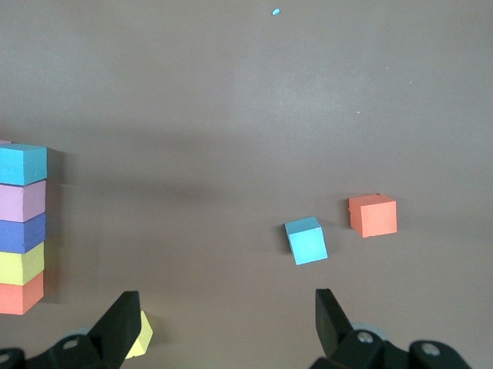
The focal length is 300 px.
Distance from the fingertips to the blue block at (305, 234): 37.4cm.
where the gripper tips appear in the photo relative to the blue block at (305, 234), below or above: Below.
